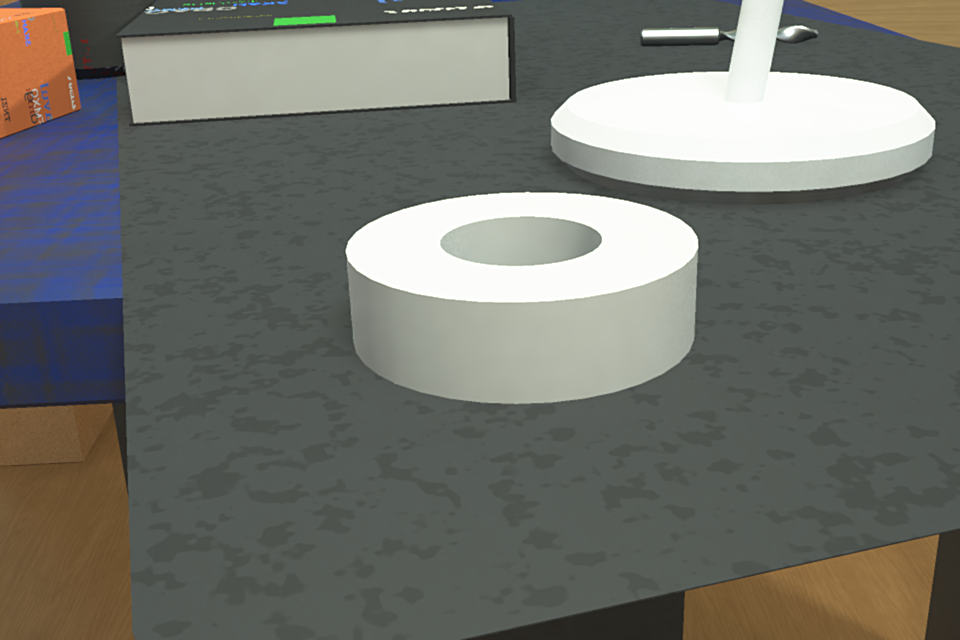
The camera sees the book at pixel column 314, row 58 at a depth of 43.1 centimeters.
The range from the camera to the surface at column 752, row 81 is 33.8 centimeters.
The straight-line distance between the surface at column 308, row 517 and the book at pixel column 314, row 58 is 30.1 centimeters.
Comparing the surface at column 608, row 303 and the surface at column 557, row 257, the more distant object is the surface at column 557, row 257.
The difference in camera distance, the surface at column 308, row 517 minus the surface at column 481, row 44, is -27.6 centimeters.
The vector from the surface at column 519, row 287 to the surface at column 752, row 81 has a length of 17.5 centimeters.
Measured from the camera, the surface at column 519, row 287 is 19.5 centimeters away.
